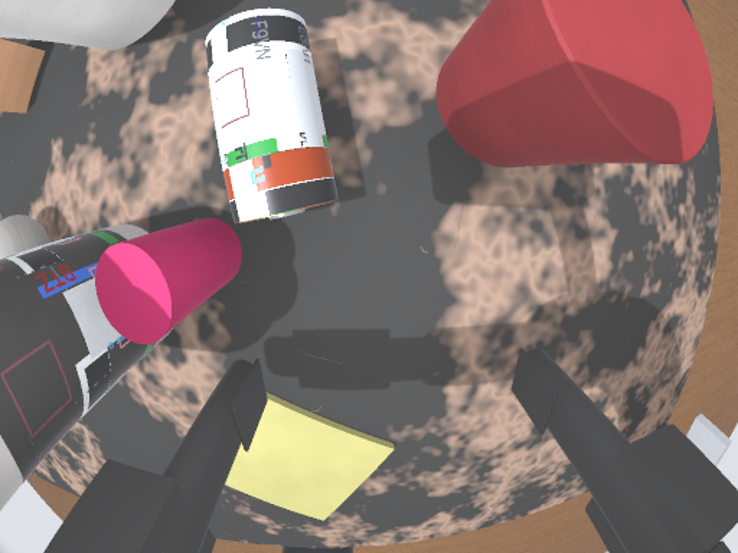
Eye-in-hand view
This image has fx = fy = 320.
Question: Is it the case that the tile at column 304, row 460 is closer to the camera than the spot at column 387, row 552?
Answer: yes

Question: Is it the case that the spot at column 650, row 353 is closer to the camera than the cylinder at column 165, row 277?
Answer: no

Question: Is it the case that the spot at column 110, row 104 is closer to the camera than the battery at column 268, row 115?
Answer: no

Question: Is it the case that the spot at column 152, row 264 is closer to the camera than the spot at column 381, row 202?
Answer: yes

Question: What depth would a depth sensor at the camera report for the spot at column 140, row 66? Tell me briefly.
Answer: 8.8 centimeters.

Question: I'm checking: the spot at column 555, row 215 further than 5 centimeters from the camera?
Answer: yes

